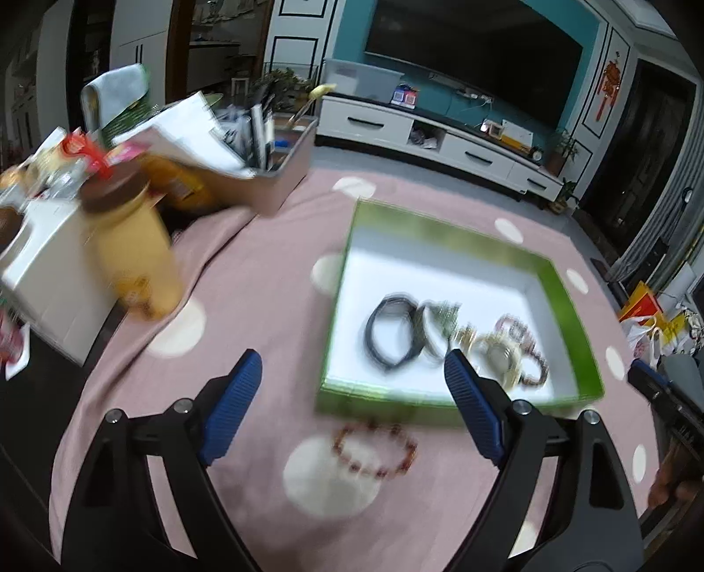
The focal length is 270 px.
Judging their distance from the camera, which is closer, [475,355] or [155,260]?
[155,260]

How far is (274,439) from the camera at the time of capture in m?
0.172

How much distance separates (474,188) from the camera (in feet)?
5.860

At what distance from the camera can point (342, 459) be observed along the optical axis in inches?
6.75

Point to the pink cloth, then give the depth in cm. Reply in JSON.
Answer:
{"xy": [264, 273], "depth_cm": 28.1}

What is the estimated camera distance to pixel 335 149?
1706 millimetres

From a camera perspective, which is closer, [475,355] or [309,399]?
[309,399]

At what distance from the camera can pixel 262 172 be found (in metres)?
0.301

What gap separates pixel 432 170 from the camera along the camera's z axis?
181.1cm

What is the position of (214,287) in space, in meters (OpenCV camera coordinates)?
(-0.142, 0.009, 0.253)

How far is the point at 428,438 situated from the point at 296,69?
2.136 m

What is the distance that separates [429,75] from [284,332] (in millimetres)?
2085

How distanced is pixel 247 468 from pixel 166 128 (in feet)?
1.356

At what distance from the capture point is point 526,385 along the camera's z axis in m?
0.238

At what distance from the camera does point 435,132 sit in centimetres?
166.0

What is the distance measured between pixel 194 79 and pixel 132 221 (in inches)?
122.56

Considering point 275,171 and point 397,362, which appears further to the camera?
point 275,171

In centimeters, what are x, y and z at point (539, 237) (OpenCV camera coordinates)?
(43.1, -9.5, 50.9)

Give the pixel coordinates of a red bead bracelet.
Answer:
[375,448]
